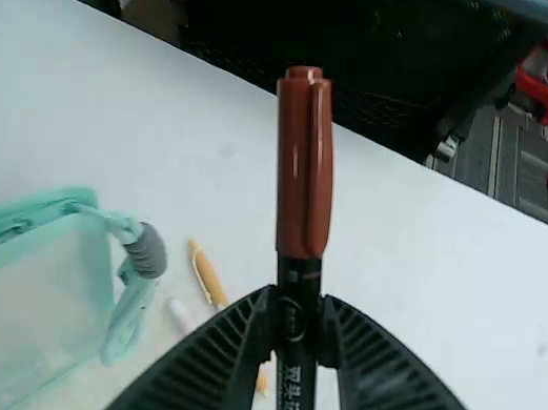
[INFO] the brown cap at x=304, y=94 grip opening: 1.4cm.
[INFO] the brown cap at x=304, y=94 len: 4.8cm.
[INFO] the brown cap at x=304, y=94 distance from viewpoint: 11.3cm.
